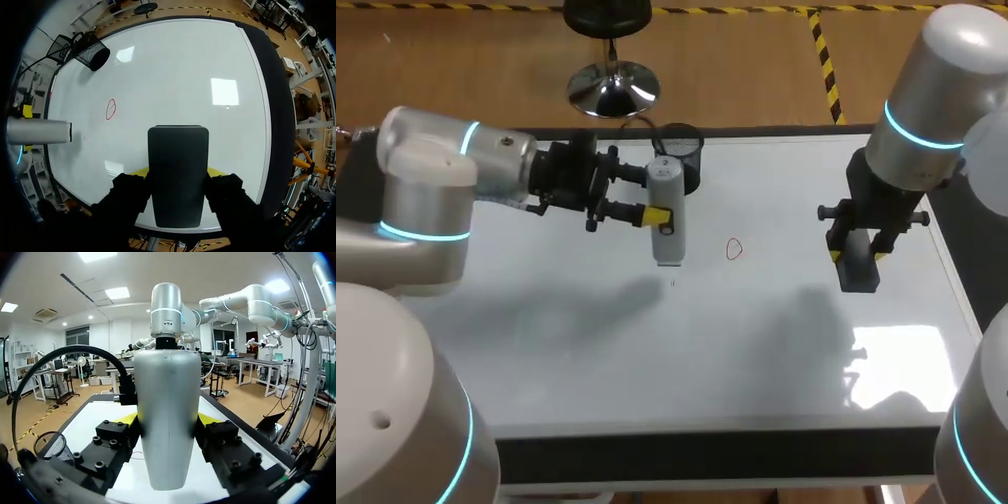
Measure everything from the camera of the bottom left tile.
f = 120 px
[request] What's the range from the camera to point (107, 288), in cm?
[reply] 198.6
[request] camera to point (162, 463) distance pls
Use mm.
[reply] 92
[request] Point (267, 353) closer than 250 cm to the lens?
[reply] No.
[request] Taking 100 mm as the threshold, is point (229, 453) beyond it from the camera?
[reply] No.
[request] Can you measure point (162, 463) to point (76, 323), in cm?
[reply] 619.7
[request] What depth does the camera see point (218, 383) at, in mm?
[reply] 3236
